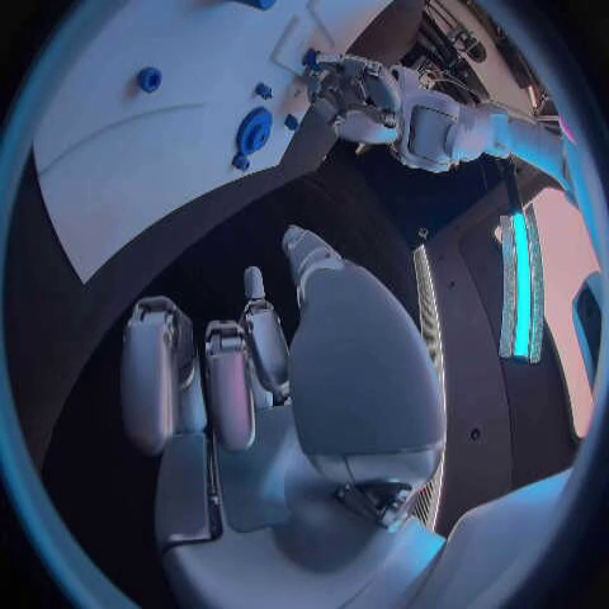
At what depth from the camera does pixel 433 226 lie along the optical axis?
2237mm

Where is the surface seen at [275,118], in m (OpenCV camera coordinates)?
(-0.038, -0.233, 0.205)

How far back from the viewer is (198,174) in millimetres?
166

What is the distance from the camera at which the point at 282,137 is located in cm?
26.5

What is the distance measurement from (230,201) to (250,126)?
6.11 inches

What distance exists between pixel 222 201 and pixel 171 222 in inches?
4.51

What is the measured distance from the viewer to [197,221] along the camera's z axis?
0.798 ft

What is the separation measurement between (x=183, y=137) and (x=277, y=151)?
23.2 centimetres

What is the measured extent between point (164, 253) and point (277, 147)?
0.839 ft

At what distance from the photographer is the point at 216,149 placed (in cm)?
16.0

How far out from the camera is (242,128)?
16.4cm

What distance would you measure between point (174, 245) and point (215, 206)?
0.299 ft

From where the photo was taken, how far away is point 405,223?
238.6 cm

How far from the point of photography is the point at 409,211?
7.441 ft

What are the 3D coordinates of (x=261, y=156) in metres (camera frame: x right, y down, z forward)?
(-0.070, -0.217, 0.264)

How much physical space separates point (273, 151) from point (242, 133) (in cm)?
13.2

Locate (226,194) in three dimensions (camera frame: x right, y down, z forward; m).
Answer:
(-0.135, -0.161, 0.271)

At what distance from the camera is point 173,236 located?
206 mm
